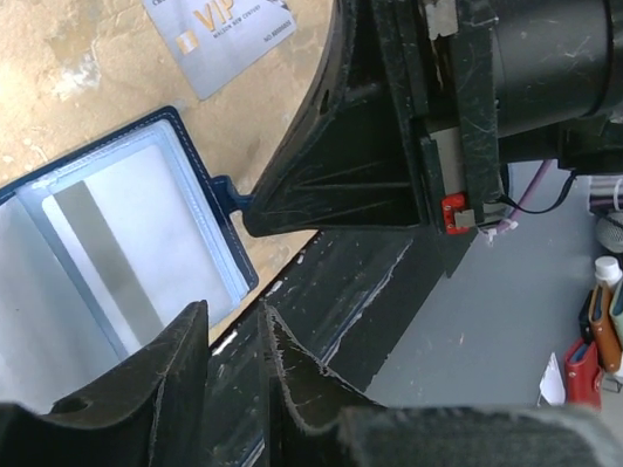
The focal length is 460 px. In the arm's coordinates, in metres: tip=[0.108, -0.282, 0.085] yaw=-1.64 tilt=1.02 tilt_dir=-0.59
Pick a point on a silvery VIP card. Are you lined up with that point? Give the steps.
Silvery VIP card: pixel (219, 14)
Going straight down, the gripper lands at: (145, 293)
Error right in the picture ≈ 0.044 m
Error up in the picture ≈ 0.137 m
Picture right, in the arm's axes = (cos(yaw), sin(yaw)) = (cos(-1.64), sin(-1.64)) = (-0.069, -0.998)
Picture up, in the arm's axes = (-sin(yaw), cos(yaw)) = (0.998, -0.069)
Move = error right × picture right + error up × picture up = 0.044 × (-0.069, -0.998) + 0.137 × (0.998, -0.069) = (0.134, -0.053) m
Target = tip + move = (0.108, -0.282) + (0.134, -0.053) = (0.242, -0.335) m
Length of the move = √(0.134² + (-0.053)²) = 0.144 m
Lined up (within 0.02 m)? 0.144 ≥ 0.02, so no
